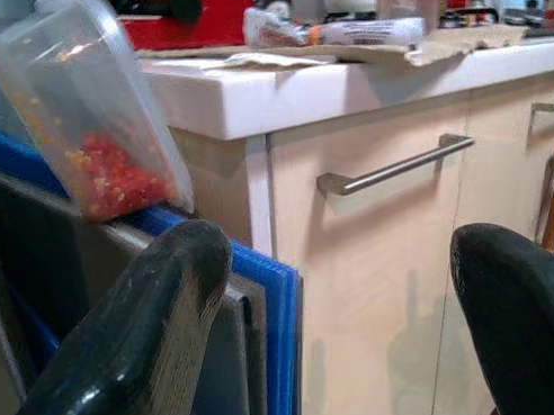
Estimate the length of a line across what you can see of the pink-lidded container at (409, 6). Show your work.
True size ~ 6.9 cm
Edges: (377, 6), (439, 6)
Size in pixels = 439 - 377 = 62 px
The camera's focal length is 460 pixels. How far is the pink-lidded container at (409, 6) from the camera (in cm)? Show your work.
Depth = focal length * true size / size in pixels = 460 * 6.9 / 62 = 51.2 cm
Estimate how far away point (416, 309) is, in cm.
56.8
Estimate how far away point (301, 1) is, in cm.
103.1
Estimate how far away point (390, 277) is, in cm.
50.1
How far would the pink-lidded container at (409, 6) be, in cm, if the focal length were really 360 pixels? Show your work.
Depth = focal length * true size / size in pixels = 360 * 6.9 / 62 = 40.1 cm
